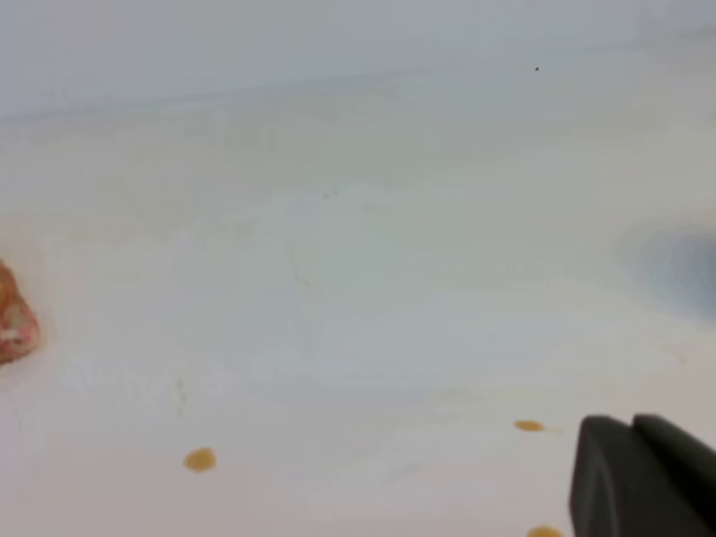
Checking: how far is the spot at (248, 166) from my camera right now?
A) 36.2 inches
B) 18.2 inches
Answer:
B) 18.2 inches
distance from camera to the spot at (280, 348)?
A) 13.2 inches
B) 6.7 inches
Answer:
A) 13.2 inches
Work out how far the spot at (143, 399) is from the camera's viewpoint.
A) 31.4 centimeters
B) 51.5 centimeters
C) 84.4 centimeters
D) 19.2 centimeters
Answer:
A) 31.4 centimeters
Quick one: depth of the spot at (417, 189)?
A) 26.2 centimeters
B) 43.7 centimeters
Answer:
B) 43.7 centimeters
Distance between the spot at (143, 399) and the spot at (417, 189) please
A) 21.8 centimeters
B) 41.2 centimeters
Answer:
A) 21.8 centimeters
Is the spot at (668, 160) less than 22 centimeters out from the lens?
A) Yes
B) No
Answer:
B) No
